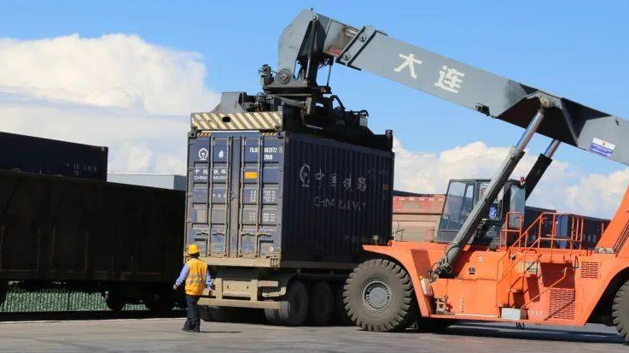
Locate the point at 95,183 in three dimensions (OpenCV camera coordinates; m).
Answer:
(-4.86, 0.15, 25.36)

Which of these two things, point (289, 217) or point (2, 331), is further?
point (289, 217)

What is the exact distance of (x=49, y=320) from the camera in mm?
22197

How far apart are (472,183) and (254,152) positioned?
4.25 metres

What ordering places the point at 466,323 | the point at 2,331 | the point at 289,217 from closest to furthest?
the point at 2,331 < the point at 289,217 < the point at 466,323

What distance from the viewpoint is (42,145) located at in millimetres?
26635

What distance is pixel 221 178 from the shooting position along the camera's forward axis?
73.8ft

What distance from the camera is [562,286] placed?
19489 millimetres

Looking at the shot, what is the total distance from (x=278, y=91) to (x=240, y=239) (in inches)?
121

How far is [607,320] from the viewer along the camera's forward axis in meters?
19.8

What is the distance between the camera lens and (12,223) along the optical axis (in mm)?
23183

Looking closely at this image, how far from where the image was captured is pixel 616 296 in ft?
62.6

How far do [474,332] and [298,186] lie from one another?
4.74m

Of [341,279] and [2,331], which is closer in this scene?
[2,331]

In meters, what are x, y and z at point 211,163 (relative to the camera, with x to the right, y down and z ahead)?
(-2.04, -0.25, 22.65)

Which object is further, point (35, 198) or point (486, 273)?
point (35, 198)

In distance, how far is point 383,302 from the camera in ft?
69.2

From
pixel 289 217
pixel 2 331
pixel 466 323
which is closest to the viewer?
pixel 2 331

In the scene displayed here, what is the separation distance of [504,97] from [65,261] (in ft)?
32.8

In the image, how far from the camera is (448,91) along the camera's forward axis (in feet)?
69.9

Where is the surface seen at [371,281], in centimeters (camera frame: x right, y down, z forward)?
(106, 195, 2123)

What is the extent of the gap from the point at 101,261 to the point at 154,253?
1731mm

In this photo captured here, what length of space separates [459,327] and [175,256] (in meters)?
7.11
